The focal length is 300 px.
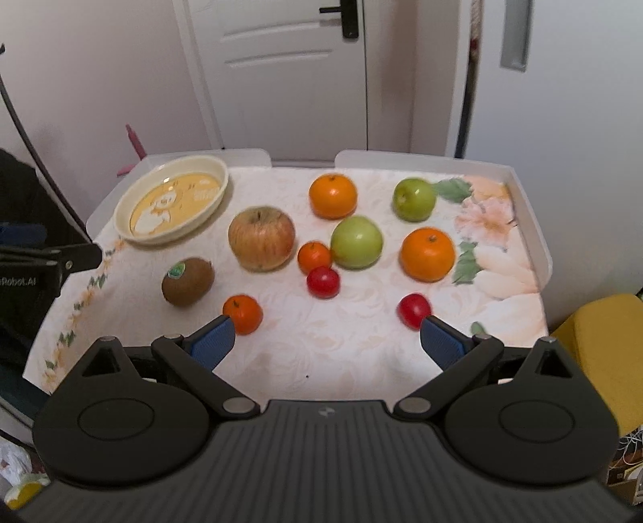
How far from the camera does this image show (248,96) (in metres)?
1.19

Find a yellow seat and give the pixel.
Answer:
(603, 354)

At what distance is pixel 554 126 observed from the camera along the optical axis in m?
0.35

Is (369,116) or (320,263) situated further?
(369,116)

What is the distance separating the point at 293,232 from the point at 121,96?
3.257 ft

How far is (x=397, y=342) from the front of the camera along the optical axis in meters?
0.26

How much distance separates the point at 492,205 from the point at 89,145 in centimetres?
108.4

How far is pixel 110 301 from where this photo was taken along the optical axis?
1.009ft

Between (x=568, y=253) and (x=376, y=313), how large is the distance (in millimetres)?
610

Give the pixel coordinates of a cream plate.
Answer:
[171,201]

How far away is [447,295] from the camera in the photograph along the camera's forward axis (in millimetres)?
287

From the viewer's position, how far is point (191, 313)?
0.966 ft

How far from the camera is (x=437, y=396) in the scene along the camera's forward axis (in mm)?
60

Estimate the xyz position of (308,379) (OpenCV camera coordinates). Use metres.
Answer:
(-0.016, 0.111, 0.244)

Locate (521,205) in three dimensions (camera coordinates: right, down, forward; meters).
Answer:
(0.257, -0.063, 0.329)

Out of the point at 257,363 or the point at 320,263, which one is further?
the point at 320,263

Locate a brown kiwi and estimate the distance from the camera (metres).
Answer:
(188, 282), 0.286 metres

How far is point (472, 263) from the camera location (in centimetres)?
31.1

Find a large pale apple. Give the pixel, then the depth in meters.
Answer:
(261, 237), 0.285 meters

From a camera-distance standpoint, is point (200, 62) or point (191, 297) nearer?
point (191, 297)

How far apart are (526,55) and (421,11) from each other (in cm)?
51.0
